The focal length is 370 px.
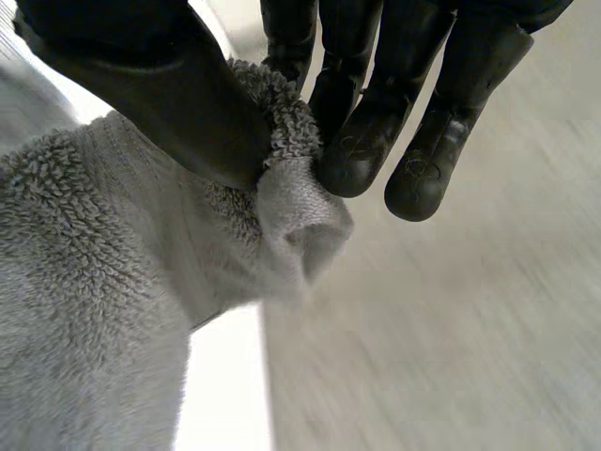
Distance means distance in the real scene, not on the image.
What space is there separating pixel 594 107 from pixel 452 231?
28.0 cm

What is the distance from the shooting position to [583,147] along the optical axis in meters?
0.54

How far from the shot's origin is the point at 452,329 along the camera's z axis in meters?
0.52

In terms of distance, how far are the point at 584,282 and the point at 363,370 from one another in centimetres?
32.2

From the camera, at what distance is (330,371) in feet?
1.83

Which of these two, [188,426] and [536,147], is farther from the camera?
[536,147]

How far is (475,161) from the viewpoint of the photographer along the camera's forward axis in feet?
1.91

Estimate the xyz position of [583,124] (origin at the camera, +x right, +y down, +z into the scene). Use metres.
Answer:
(0.427, -0.146, 0.546)

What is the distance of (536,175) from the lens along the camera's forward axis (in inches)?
21.52

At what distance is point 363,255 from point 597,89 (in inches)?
17.01

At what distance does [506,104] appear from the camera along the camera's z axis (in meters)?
0.59

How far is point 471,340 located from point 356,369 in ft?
0.55

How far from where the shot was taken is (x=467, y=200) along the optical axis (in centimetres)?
56.9

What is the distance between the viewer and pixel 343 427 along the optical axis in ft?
1.74

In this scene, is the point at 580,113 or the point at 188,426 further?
the point at 580,113

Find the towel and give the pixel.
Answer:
[95,283]

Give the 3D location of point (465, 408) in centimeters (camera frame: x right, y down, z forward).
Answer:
(22.4, 24.7, 48.8)
